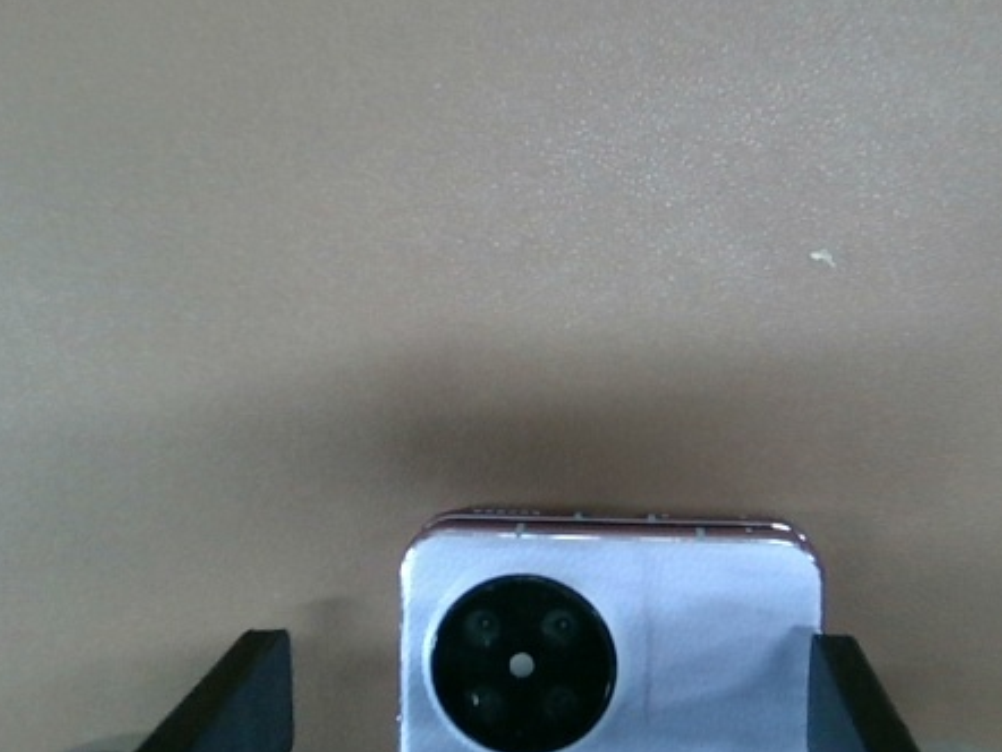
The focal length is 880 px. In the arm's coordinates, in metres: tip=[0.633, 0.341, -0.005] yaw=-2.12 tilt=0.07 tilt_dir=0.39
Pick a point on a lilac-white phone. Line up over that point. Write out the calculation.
Lilac-white phone: at (715, 678)
Where the gripper would land: (552, 654)
Error right in the image ≈ 0.029 m
Error up in the image ≈ 0.000 m
Image right, in the arm's axes = (cos(yaw), sin(yaw)) = (cos(-2.12), sin(-2.12)) = (-0.522, -0.853)
Image up, in the arm's axes = (-sin(yaw), cos(yaw)) = (0.853, -0.522)
Move = error right × image right + error up × image up = 0.029 × (-0.522, -0.853) + 0.000 × (0.853, -0.522) = (-0.015, -0.025) m
Goal = tip + move = (0.633, 0.341) + (-0.015, -0.025) = (0.618, 0.316) m
Length of the move = √((-0.015)² + (-0.025)²) = 0.029 m
Lined up before the move (within 0.02 m)? 0.029 ≥ 0.02, so no
